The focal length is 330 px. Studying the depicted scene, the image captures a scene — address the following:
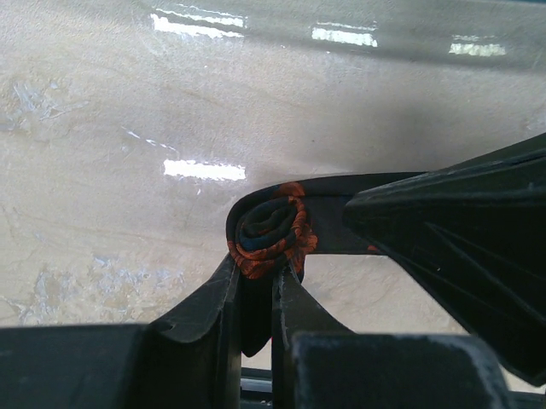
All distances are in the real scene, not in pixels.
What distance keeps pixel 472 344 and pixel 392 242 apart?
9.4 centimetres

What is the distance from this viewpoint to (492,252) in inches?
3.76

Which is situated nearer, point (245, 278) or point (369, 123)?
point (245, 278)

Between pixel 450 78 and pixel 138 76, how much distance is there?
16.4cm

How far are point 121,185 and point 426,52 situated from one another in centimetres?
18.3

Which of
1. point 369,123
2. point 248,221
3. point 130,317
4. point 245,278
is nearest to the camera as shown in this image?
point 245,278

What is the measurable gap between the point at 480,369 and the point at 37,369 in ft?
0.13

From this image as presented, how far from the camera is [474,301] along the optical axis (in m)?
0.10

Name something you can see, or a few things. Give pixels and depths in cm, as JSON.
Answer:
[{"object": "small coil", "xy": [271, 228], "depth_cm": 14.1}]

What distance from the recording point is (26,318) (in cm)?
23.4

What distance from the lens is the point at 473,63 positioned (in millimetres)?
167

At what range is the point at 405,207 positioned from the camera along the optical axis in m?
0.11

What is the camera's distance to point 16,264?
0.719 ft

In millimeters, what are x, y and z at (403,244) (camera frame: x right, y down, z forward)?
(45, 13, 119)

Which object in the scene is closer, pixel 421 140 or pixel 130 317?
pixel 421 140

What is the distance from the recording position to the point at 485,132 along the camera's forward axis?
17.8 cm

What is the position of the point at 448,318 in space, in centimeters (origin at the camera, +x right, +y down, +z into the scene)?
(11.3, 7.4, 21.9)

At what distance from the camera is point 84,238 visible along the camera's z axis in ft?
0.69
